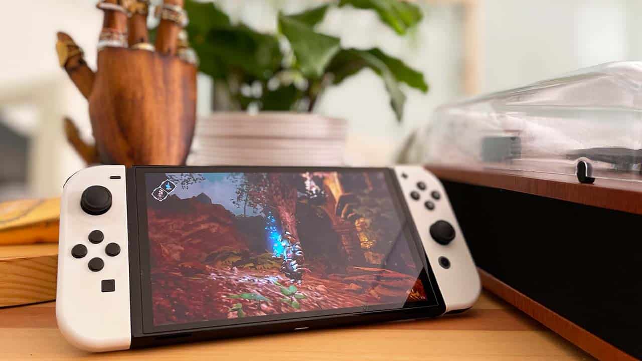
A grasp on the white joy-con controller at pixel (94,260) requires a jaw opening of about four centimetres.
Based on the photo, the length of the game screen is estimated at sixteen centimetres.
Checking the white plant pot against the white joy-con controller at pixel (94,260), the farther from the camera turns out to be the white plant pot.
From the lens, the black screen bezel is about thirty-five centimetres away.
